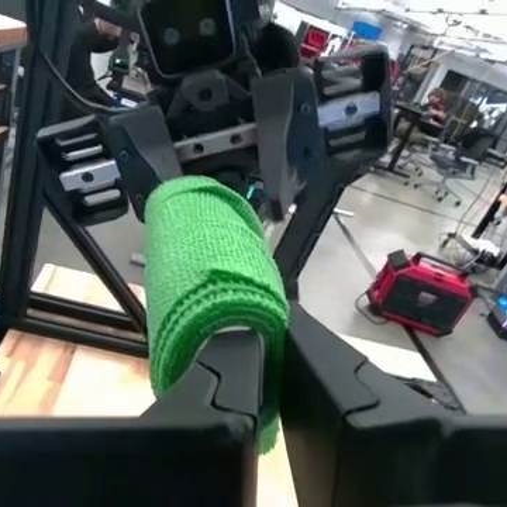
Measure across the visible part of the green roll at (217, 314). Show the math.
True size: about 3.0 cm
Edge pixels: (148, 314), (288, 314)
Size in the image = 288 - 148 = 140 px
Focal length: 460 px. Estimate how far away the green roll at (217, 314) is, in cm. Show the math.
Depth = focal length * true size / size in the image = 460 * 3.0 / 140 = 9.9 cm
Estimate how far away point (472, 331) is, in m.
3.049
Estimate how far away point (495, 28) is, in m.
4.561
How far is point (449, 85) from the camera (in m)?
4.864
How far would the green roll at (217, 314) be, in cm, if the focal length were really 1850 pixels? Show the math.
Depth = focal length * true size / size in the image = 1850 * 3.0 / 140 = 39.6 cm
